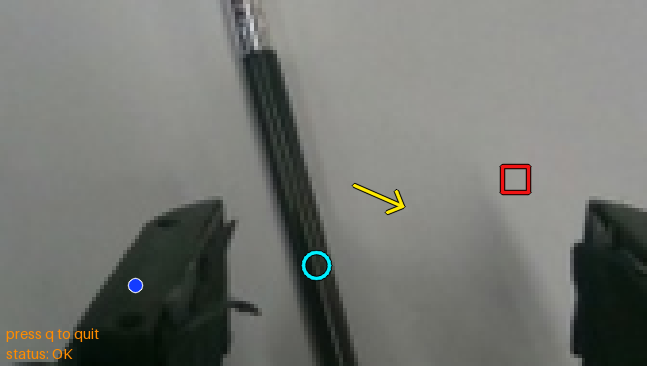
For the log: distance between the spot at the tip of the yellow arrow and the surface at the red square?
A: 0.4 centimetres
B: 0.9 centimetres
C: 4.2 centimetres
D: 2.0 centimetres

D

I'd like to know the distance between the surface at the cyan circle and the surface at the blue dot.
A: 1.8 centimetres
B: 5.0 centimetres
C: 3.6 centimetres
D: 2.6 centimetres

B

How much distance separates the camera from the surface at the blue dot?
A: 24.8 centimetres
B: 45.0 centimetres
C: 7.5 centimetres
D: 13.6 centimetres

C

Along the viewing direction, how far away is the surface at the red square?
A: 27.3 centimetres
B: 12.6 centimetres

B

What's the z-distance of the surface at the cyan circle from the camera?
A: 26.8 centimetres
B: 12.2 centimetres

B

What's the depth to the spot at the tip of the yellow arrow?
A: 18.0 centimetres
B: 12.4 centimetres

B

